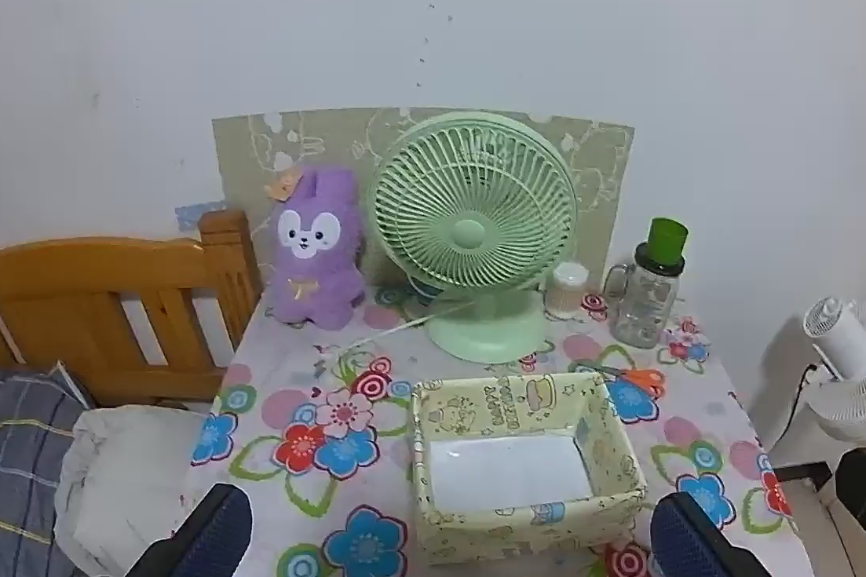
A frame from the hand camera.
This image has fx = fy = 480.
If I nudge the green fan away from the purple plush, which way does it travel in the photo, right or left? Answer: right
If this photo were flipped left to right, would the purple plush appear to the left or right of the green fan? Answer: right
